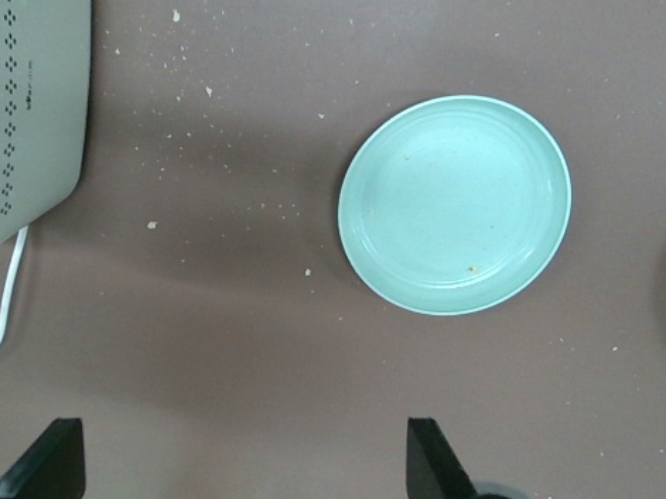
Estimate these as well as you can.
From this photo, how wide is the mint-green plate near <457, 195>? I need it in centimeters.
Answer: Approximately 19.9 centimeters.
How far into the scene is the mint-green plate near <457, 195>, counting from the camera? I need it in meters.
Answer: It's roughly 0.485 meters from the lens.
